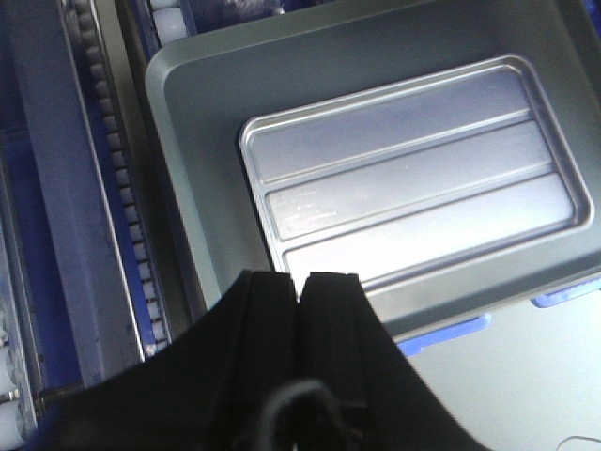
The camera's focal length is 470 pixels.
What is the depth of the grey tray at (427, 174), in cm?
35.1
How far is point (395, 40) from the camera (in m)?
0.362
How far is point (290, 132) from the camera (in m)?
0.333
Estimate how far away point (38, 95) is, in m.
0.300
